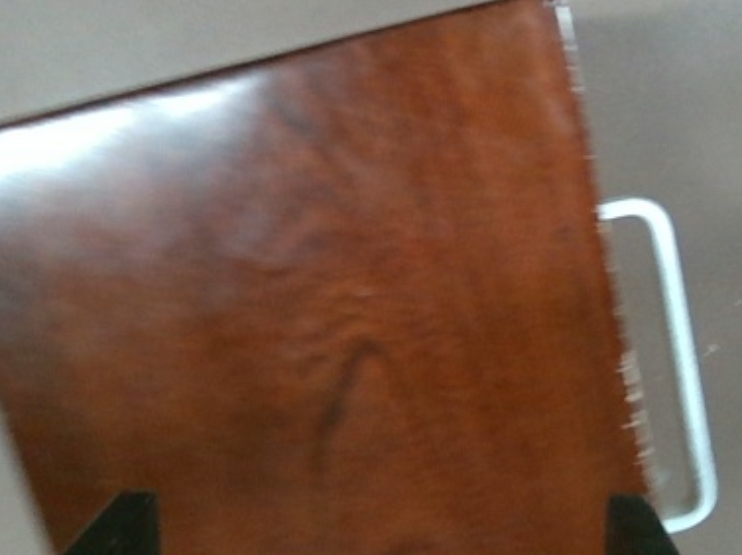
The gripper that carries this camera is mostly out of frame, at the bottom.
- what correction lines the end effector up with the handle? horizontal and vertical
- Roughly 143 mm to the right and 57 mm up.
- how far do I still have to push forward to be even with the handle
- About 338 mm, forward only.
